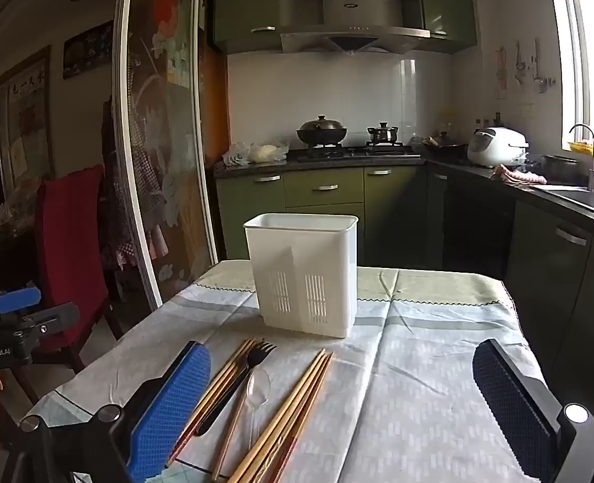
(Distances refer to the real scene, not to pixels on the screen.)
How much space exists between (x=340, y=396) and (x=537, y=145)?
1.806 m

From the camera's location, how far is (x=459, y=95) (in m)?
2.070

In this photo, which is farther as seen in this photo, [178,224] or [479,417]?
[178,224]

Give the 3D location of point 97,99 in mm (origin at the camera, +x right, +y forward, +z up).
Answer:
(-1737, 2182, 1211)

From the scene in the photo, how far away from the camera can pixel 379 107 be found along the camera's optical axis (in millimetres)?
2224

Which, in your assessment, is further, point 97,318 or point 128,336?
point 97,318

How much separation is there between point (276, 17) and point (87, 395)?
82.46 inches

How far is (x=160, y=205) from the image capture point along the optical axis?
1.159 m

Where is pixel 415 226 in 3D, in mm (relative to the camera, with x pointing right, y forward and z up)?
(746, 1955, 101)

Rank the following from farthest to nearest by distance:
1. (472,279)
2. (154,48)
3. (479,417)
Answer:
(154,48) → (472,279) → (479,417)

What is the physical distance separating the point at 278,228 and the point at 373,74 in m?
2.209

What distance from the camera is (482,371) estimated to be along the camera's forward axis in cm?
8.8

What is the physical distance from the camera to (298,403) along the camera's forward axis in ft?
1.052

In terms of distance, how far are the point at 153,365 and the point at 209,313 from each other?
0.479 ft

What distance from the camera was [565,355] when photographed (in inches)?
27.29

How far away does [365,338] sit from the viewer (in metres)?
0.423

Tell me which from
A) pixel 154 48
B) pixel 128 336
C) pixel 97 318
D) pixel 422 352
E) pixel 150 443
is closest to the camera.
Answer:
pixel 150 443

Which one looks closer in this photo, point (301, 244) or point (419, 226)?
point (301, 244)

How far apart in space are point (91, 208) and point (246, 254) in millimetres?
1079

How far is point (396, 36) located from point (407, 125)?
74.7 cm

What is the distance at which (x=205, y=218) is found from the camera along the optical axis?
1.751 metres

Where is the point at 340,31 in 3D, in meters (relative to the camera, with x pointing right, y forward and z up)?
(0.219, 1.643, 1.274)

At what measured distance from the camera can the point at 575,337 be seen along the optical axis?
25.89 inches
